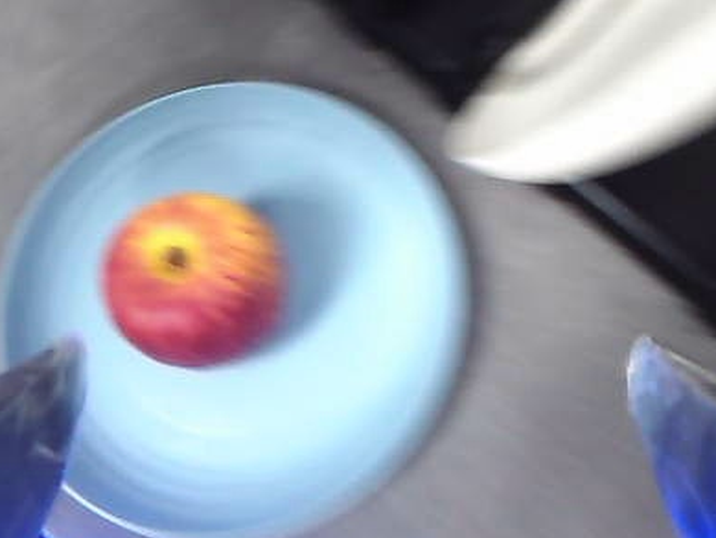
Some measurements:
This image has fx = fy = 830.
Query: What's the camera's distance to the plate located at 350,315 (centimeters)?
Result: The plate located at 350,315 sits about 37.4 cm away.
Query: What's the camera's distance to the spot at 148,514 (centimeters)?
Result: The spot at 148,514 sits about 34.0 cm away.
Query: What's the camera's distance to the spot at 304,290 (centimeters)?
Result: The spot at 304,290 sits about 37.8 cm away.
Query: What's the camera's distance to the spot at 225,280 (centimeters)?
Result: The spot at 225,280 sits about 31.7 cm away.
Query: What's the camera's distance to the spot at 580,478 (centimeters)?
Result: The spot at 580,478 sits about 35.7 cm away.
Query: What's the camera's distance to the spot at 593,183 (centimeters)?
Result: The spot at 593,183 sits about 36.6 cm away.
